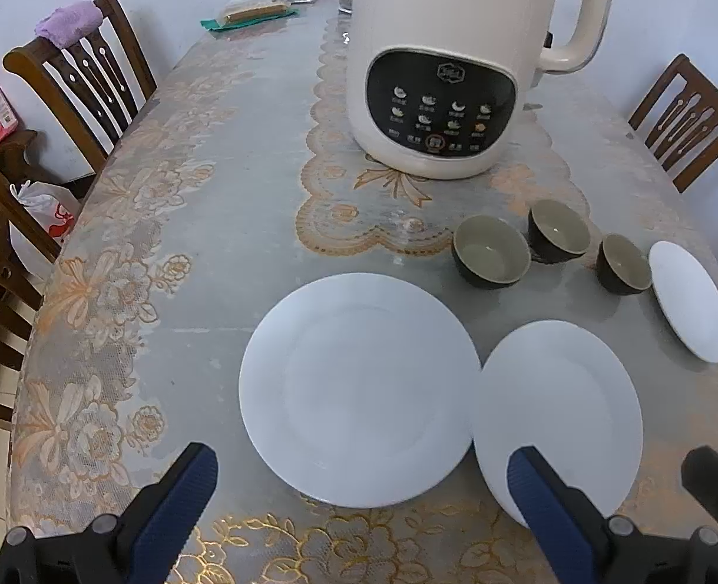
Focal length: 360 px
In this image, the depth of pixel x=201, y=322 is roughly 9.5 in.
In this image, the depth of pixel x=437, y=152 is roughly 10.9 in.
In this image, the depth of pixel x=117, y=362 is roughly 8.7 in.
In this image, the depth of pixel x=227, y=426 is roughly 8.0 in.
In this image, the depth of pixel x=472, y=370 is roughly 8.5 in.
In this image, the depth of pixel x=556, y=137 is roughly 15.8 in.
